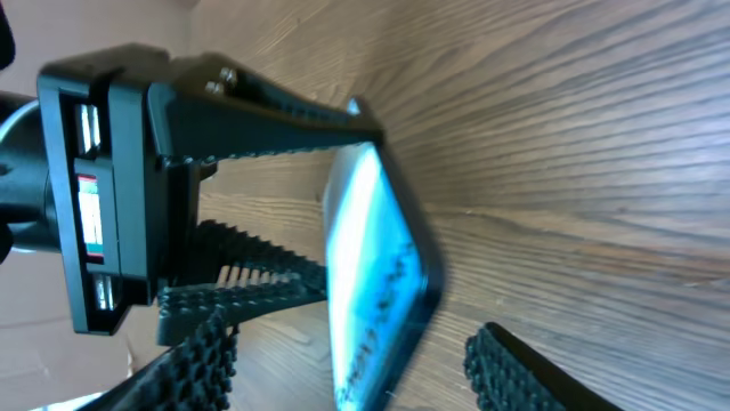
Move the jaws to point at the phone: how far each way?

0.3 inches to the right, 0.5 inches up

How far off is the phone from whoever took this picture?

approx. 4.1 inches

